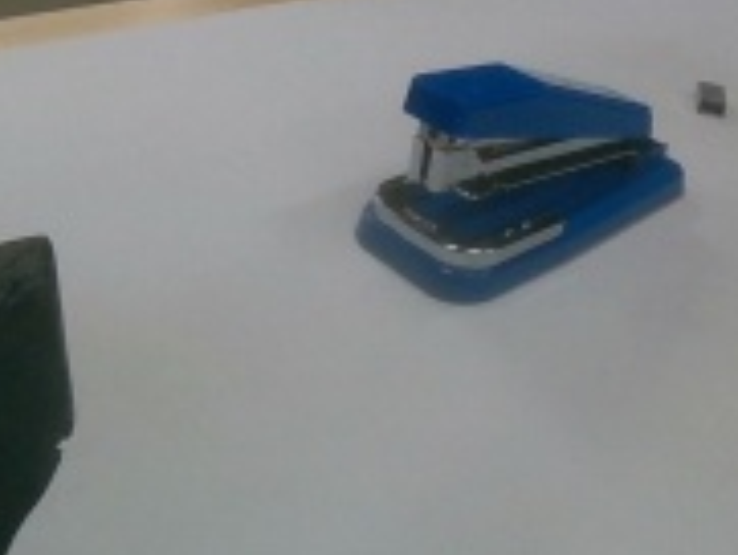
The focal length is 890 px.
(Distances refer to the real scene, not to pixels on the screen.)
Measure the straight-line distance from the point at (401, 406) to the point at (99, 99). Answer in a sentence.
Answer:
The 3D distance between the point at (401, 406) and the point at (99, 99) comes to 21.8 centimetres.
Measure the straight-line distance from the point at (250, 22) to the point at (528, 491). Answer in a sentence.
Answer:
The 3D distance between the point at (250, 22) and the point at (528, 491) comes to 33.8 centimetres.
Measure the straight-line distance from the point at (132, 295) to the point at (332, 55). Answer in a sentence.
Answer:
The 3D distance between the point at (132, 295) and the point at (332, 55) comes to 21.9 centimetres.
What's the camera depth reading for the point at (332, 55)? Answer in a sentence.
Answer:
The depth of the point at (332, 55) is 44.4 centimetres.
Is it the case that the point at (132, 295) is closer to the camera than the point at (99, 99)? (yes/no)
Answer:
yes
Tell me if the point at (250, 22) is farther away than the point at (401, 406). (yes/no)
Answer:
yes
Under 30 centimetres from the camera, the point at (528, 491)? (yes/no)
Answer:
yes
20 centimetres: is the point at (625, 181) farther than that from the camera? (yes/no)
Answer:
yes
